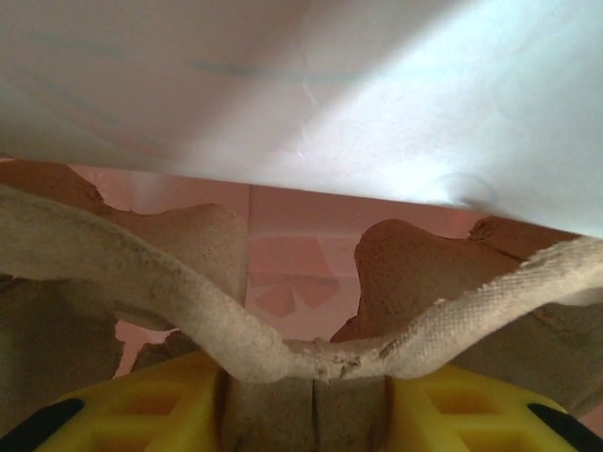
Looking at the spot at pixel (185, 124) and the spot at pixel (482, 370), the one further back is the spot at pixel (482, 370).
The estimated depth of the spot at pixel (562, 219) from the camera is 64 mm.
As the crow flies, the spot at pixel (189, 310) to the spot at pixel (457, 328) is 45 mm.
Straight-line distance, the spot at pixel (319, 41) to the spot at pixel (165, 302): 47 mm.
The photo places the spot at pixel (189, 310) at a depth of 62 mm.
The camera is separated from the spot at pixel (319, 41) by 51 mm.
